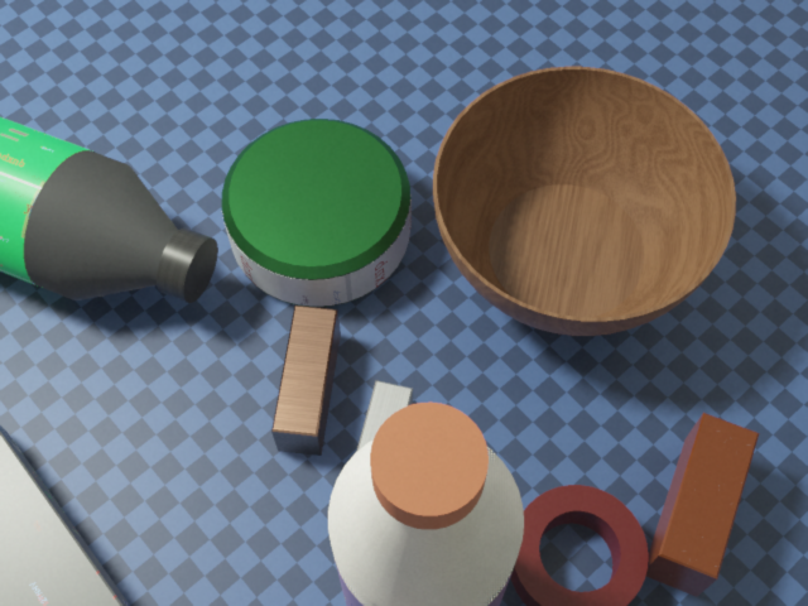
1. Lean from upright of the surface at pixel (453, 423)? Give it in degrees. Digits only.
90
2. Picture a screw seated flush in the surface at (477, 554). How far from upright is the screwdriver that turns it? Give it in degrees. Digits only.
66
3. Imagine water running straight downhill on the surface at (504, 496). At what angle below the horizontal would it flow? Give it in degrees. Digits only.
66
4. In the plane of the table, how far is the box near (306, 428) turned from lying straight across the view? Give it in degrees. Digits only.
83
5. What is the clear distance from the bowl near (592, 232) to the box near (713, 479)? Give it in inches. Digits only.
1.7
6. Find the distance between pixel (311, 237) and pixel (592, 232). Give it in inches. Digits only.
5.2
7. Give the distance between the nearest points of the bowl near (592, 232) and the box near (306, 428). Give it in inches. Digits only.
2.1
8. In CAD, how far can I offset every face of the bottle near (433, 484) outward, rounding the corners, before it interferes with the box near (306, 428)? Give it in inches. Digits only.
1.8
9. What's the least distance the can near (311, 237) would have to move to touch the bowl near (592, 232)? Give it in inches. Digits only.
0.6
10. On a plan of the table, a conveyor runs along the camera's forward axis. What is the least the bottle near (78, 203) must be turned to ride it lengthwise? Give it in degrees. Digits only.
67
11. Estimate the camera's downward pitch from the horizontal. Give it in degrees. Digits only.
63
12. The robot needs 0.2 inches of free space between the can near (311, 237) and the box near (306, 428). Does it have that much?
yes
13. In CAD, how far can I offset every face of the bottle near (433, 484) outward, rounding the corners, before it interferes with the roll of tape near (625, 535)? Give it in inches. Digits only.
0.3
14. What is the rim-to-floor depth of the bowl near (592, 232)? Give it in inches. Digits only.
2.1
